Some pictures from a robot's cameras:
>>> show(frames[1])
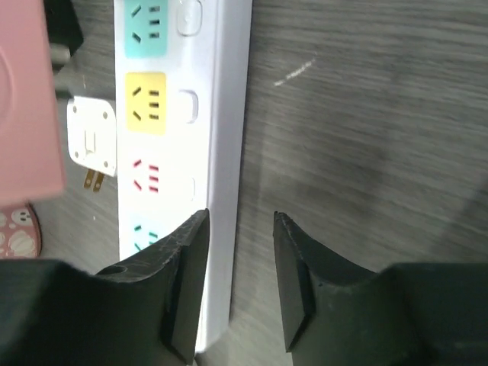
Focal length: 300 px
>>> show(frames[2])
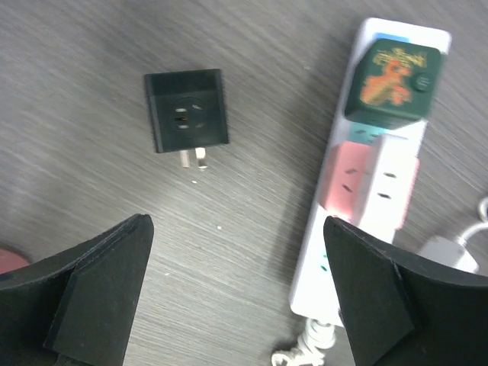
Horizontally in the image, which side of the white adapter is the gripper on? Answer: left
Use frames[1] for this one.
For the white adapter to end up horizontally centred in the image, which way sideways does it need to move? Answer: right
